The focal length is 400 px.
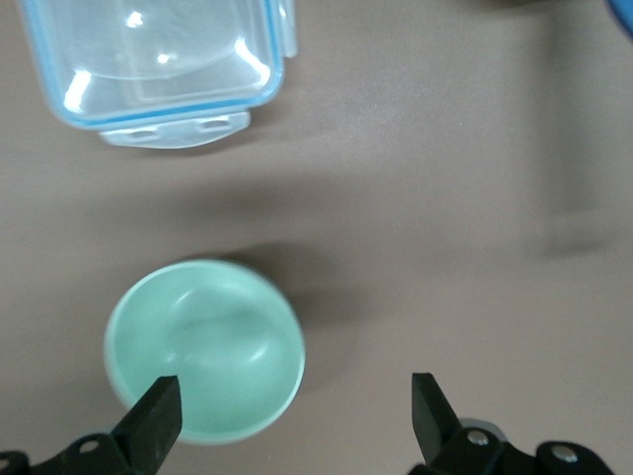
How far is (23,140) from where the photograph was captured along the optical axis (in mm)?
284

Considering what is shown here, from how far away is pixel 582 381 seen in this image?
1.061 ft

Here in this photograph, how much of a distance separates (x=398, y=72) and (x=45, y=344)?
34.3 centimetres

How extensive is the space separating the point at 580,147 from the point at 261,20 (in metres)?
0.240

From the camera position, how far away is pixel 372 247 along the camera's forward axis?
30.0 centimetres

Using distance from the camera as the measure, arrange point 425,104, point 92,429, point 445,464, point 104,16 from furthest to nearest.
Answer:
point 92,429
point 425,104
point 104,16
point 445,464

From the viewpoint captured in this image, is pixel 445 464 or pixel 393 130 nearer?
pixel 445 464

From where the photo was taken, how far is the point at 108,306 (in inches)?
12.24

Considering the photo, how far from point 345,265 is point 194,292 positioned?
0.383ft

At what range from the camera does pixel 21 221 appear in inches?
11.65

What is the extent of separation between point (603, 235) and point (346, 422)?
25.4 centimetres

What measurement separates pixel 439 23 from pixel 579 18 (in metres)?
0.096

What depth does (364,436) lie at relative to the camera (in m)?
0.335

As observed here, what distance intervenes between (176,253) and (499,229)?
0.810ft

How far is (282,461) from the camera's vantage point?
13.40 inches

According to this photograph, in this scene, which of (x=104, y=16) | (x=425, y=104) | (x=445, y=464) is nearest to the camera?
(x=445, y=464)

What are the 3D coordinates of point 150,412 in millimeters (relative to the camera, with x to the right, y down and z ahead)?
(-52, 55, 124)

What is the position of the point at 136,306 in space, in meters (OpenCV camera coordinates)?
(-0.130, 0.050, 0.284)

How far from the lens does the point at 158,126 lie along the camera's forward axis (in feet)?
0.731

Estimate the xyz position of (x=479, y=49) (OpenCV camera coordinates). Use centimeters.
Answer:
(11.3, -13.1, 27.0)

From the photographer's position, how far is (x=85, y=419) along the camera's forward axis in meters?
0.332

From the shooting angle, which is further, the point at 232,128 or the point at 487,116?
the point at 487,116

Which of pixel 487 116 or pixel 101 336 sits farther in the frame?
pixel 101 336
